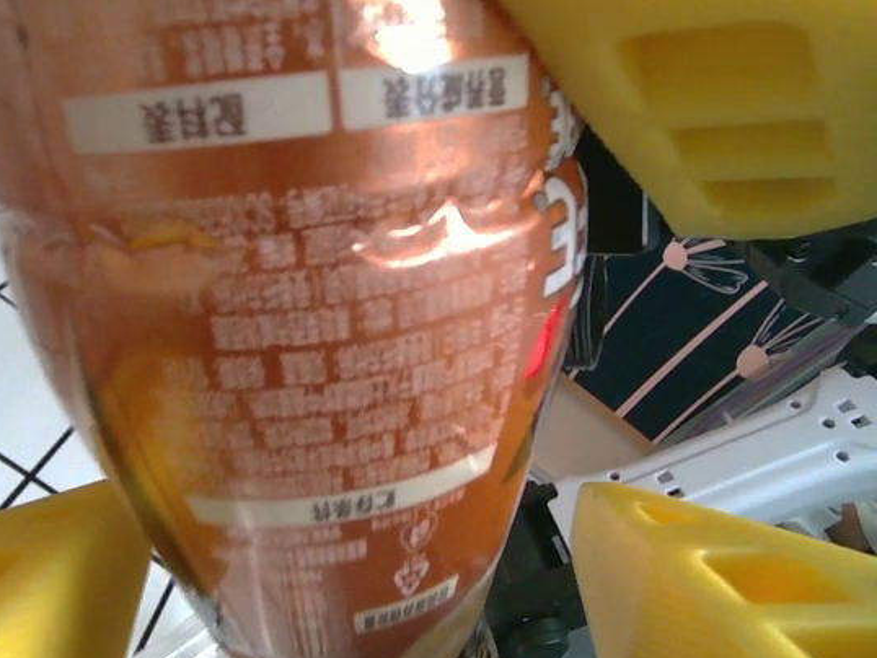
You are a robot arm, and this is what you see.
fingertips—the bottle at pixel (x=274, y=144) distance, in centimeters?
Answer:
Close to 6.6 centimeters.
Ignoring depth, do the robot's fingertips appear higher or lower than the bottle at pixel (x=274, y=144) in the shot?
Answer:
The robot's fingertips are lower in the shot.
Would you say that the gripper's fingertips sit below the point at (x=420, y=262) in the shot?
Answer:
Yes.
